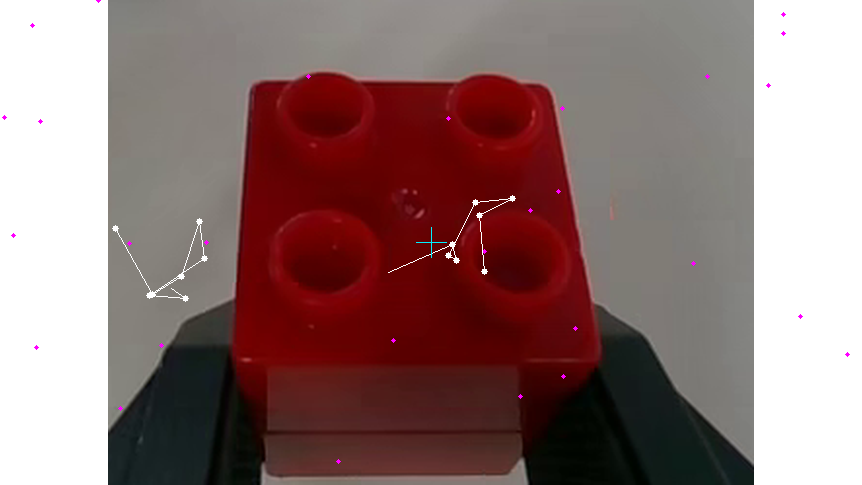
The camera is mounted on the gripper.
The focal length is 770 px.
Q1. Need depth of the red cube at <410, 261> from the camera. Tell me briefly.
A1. Around 7.3 cm.

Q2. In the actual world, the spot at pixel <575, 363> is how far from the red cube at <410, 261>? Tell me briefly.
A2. ~1.8 cm

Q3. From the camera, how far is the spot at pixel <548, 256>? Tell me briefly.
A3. Estimated at 7.1 cm.

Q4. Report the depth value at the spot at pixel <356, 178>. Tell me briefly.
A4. 7.8 cm from the camera.

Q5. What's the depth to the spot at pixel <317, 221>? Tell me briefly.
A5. That's 6.9 cm.

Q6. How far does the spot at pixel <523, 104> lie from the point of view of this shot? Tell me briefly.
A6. 8.1 cm.

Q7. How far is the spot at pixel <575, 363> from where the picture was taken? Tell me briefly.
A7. Its depth is about 7.1 cm.

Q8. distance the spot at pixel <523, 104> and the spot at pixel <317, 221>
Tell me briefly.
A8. 2.6 cm or so.

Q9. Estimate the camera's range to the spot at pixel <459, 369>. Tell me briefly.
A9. That's 6.9 cm.

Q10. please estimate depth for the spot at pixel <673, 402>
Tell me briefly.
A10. Depth: 7.1 cm.

